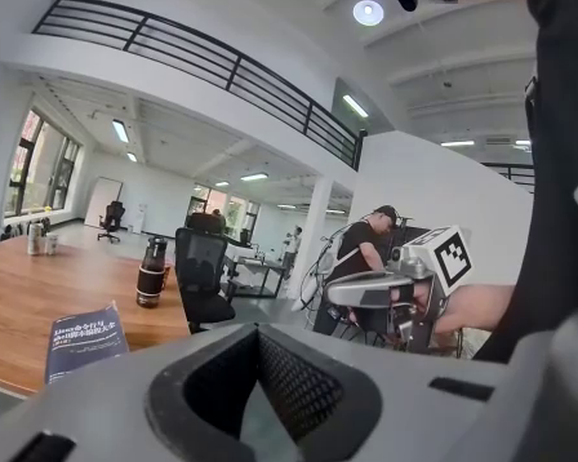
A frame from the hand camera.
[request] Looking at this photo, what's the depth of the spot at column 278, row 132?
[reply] 2.772 m
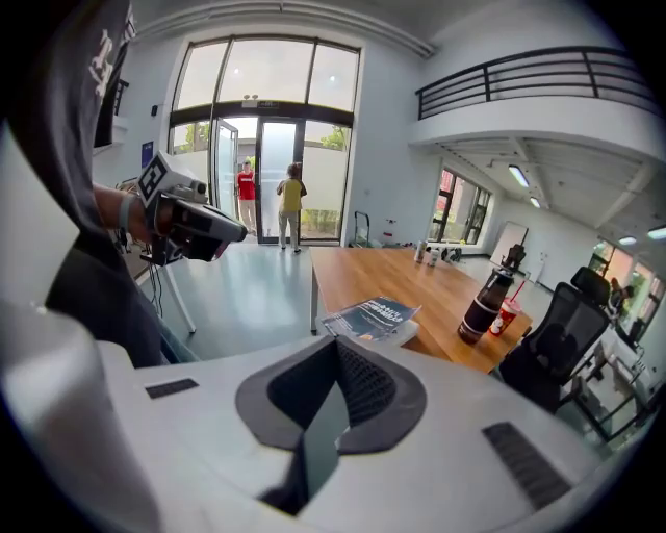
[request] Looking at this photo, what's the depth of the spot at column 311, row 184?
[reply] 2.912 m
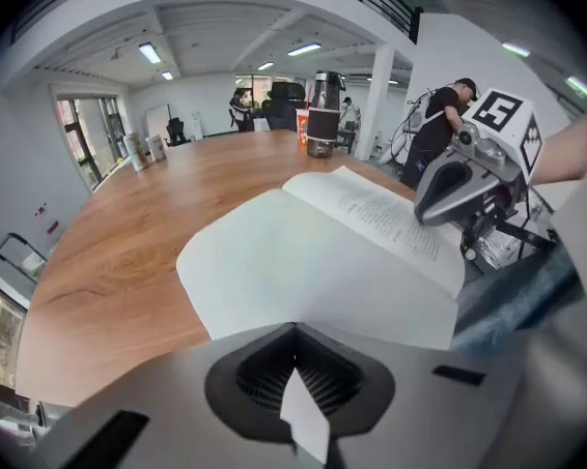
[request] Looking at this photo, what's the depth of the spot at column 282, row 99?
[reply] 1.176 m
